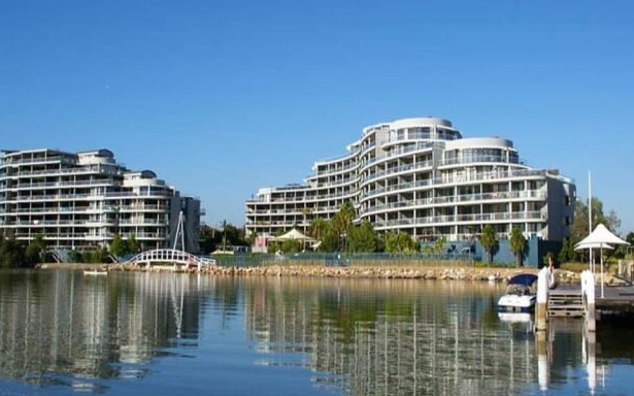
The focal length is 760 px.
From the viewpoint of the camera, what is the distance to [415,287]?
71.1 meters

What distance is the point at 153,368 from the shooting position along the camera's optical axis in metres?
22.3

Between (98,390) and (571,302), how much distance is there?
25969 mm

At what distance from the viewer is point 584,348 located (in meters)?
27.3

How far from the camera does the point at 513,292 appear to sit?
148 ft

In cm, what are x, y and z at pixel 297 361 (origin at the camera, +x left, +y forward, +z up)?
(62, 2407, -519)

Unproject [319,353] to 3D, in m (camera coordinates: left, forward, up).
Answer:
(-0.07, 25.80, -5.29)

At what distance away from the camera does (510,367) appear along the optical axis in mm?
22901

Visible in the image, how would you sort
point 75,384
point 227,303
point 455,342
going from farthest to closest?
1. point 227,303
2. point 455,342
3. point 75,384

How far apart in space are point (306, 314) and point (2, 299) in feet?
69.5

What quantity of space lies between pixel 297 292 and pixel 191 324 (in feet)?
89.3

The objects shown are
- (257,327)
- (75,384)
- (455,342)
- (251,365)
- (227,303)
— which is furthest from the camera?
(227,303)

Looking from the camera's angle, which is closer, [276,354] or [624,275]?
[276,354]

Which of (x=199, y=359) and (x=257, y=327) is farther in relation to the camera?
(x=257, y=327)

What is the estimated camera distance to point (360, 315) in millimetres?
40322

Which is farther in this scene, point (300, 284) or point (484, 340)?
point (300, 284)

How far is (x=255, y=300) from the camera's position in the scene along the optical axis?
170 feet

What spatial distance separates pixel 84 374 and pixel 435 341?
13354 millimetres

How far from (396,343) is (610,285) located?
23.7 meters

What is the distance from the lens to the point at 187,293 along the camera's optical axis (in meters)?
60.0

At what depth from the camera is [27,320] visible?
35123 mm

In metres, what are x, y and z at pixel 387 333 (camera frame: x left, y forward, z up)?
(-2.89, 31.24, -5.59)

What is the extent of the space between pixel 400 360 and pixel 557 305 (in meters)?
16.1
